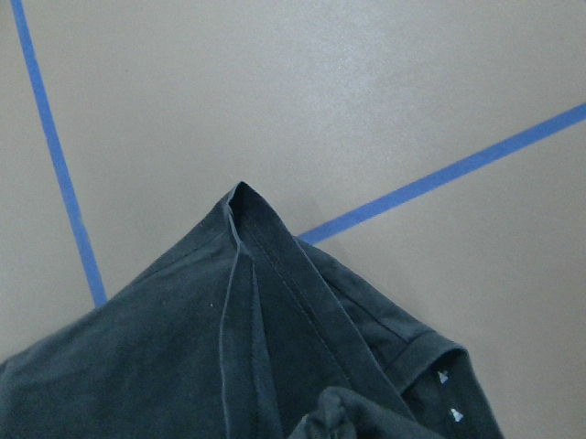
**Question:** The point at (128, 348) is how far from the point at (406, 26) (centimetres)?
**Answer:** approx. 29.3 cm

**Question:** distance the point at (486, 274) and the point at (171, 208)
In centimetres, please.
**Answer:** approx. 21.1 cm

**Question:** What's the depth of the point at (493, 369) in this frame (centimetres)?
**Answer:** approx. 24.2 cm

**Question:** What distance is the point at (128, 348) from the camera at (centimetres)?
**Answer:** approx. 26.9 cm

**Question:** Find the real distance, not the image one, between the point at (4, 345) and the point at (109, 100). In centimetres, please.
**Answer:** approx. 19.3 cm

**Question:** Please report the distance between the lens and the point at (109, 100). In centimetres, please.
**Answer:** approx. 33.1 cm

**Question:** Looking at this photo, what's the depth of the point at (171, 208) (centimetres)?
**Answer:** approx. 29.9 cm

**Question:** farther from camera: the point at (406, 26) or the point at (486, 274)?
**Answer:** the point at (406, 26)

